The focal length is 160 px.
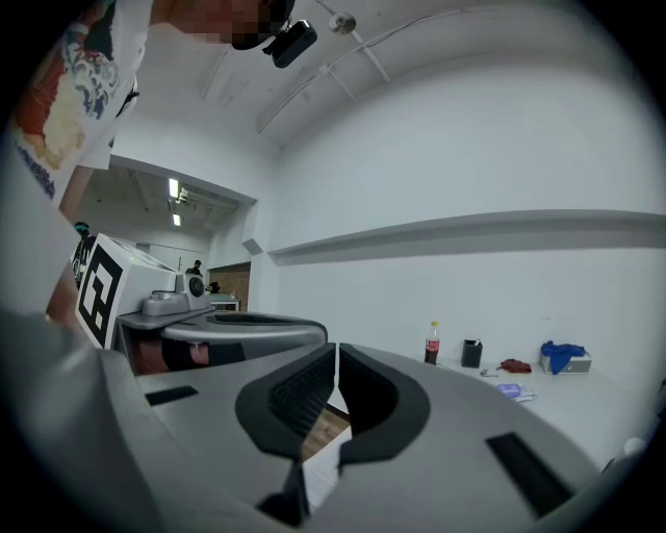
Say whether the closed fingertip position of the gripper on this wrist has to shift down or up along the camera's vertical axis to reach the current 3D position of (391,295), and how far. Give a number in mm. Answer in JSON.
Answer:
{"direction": "down", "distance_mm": 142}

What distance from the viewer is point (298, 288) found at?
1550 mm

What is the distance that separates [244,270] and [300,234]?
194.4cm

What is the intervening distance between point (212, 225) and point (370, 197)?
20.178 ft

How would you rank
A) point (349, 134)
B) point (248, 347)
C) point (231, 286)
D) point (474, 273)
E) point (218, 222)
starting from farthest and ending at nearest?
point (218, 222) > point (231, 286) > point (349, 134) > point (474, 273) > point (248, 347)

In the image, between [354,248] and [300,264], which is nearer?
[354,248]

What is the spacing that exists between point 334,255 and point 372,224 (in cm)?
46.6

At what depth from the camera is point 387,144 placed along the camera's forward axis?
937 mm

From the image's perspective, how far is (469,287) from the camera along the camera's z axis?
67.8cm

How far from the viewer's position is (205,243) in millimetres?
5160

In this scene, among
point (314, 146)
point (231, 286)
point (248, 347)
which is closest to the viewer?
point (248, 347)

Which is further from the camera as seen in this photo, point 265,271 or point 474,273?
point 265,271

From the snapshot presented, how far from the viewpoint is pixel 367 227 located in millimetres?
959

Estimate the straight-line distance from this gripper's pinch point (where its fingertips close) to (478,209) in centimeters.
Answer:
88.5

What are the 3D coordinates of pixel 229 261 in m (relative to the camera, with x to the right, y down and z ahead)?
(-2.310, -0.057, 3.015)

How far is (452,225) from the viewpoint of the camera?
0.741m

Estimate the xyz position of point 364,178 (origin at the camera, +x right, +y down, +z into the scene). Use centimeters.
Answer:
(20.2, -61.1, 102.5)

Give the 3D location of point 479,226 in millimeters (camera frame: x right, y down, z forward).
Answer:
(785, -209, 673)

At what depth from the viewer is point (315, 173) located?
55.01 inches

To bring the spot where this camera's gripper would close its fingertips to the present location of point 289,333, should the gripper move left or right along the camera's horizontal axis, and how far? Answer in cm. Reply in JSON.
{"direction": "left", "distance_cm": 2.2}

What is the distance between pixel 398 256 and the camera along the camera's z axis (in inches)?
37.95

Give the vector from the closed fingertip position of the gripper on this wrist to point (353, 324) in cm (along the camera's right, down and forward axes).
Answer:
(13.1, 38.3, 99.0)

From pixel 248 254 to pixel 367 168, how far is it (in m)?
2.171

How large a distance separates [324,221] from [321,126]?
135.4 centimetres

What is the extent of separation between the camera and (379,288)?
101.4 centimetres

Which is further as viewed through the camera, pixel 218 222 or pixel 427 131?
pixel 218 222

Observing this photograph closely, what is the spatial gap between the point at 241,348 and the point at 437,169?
1.070 m
